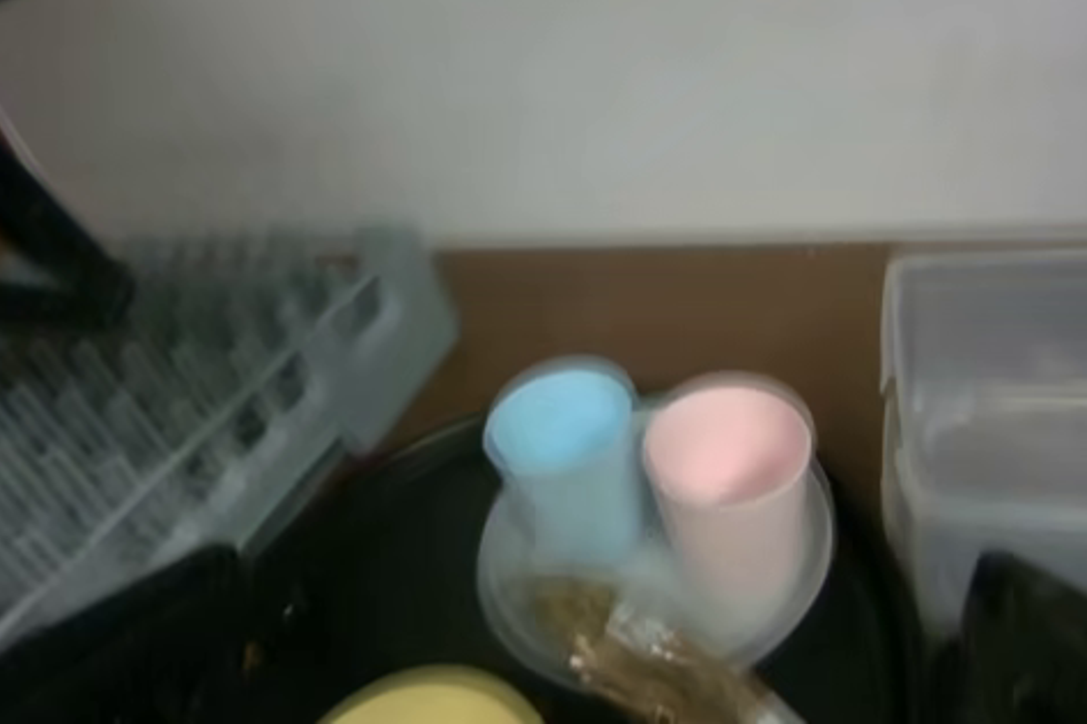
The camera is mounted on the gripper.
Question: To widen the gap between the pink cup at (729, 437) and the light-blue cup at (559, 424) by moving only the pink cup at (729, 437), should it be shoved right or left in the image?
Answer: right

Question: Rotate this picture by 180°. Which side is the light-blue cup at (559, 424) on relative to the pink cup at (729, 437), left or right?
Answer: right

